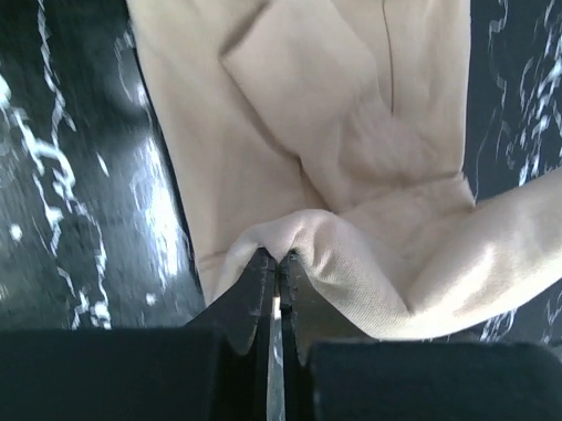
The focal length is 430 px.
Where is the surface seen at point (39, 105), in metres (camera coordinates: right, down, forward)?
(-0.125, -0.054, 0.221)

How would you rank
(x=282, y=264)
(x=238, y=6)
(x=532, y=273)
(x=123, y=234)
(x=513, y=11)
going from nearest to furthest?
1. (x=282, y=264)
2. (x=532, y=273)
3. (x=238, y=6)
4. (x=123, y=234)
5. (x=513, y=11)

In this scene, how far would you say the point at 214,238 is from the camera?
280 mm

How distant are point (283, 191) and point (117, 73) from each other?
12.3cm

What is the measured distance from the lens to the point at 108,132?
0.786ft

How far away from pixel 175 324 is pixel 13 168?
0.471 ft

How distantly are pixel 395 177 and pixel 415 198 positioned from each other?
22 mm

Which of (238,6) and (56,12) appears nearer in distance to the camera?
(56,12)

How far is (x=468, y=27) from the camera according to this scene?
0.986 ft

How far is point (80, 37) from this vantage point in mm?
218

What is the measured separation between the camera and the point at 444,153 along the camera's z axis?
1.066 ft

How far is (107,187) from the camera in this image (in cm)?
25.0

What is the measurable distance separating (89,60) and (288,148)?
0.12 meters

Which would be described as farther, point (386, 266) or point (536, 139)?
point (536, 139)

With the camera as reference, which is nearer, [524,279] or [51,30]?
[524,279]

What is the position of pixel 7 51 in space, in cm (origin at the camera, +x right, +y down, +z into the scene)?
(-13.3, -7.7, 20.7)

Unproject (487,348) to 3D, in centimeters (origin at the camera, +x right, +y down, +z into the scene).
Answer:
(1.6, 1.1, 3.3)

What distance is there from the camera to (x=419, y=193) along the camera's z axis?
0.32m

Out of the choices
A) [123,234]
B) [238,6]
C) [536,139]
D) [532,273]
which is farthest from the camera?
[536,139]

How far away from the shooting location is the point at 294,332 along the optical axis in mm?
79

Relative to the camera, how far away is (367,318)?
171mm

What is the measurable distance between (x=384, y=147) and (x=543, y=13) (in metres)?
0.19

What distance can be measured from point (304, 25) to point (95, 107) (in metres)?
0.13
